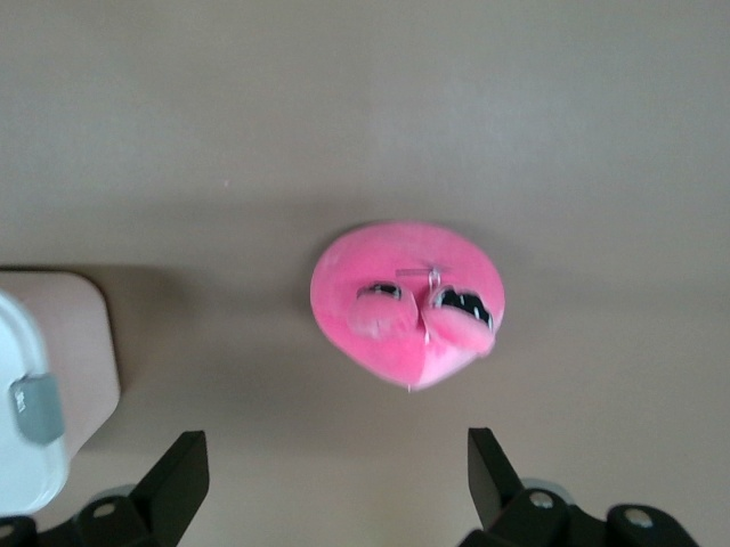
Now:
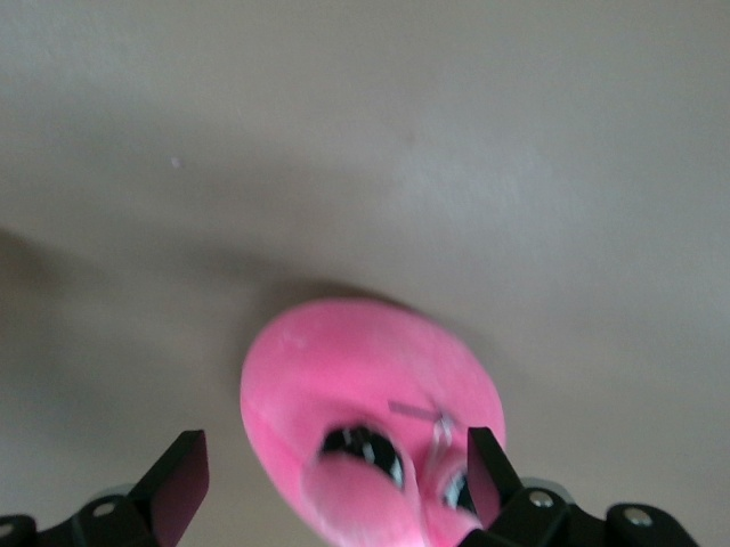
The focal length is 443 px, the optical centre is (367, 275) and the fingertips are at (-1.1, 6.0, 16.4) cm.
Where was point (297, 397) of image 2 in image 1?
[339, 288]
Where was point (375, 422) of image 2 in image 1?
[386, 282]
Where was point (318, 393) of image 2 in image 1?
[350, 280]
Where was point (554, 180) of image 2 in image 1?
[482, 95]
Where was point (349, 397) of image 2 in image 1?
[369, 275]
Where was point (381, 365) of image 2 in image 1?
[386, 253]
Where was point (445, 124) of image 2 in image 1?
[388, 88]
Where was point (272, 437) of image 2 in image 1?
[333, 318]
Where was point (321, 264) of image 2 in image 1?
[340, 217]
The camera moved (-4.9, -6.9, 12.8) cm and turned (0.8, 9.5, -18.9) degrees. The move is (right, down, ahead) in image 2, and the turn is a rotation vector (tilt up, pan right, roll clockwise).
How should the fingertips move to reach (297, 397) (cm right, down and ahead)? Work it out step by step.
Match in image 1: (339, 288)
Lens distortion: small
With the camera's turn undone = (339, 288) rotated by (-0.8, -9.5, 18.9) degrees = (261, 272)
Disparity in y = 272 - 397 = -125 px
Pixels from centre = 272 - 275 = -3 px
Depth = (focal length * move down - pixels from centre * move ahead) / disparity = (443 * (-6.9) - (-3) * 12.8) / (-125) = (-3056.7 - (-38.4)) / (-125) = -3018.3 / (-125) = 24.1 cm
Right of the camera = (x - centre x) * depth / focal length = (297 - 367) * 24.1 / 443 = -3.8 cm
Down from the camera = (y - centre y) * depth / focal length = (397 - 275) * 24.1 / 443 = 6.6 cm
Offset = (right, down, depth) - fingertips = (-3.8, 6.6, 24.1) - (-1.1, 6.0, 16.4) = (-2.7, 0.6, 7.7) cm
If I closed now, would that point be between the fingertips? no
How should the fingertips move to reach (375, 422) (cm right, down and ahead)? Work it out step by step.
Match in image 1: (386, 282)
Lens distortion: small
With the camera's turn undone = (386, 282) rotated by (-0.8, -9.5, 18.9) degrees = (309, 282)
Disparity in y = 282 - 422 = -140 px
Pixels from centre = 282 - 275 = 7 px
Depth = (focal length * move down - pixels from centre * move ahead) / disparity = (443 * (-6.9) - 7 * 12.8) / (-140) = (-3056.7 - 89.6) / (-140) = -3146.3 / (-140) = 22.5 cm
Right of the camera = (x - centre x) * depth / focal length = (375 - 367) * 22.5 / 443 = 0.4 cm
Down from the camera = (y - centre y) * depth / focal length = (422 - 275) * 22.5 / 443 = 7.5 cm
Offset = (right, down, depth) - fingertips = (0.4, 7.5, 22.5) - (-1.1, 6.0, 16.4) = (1.5, 1.5, 6.1) cm
If I closed now, would that point be between the fingertips? no
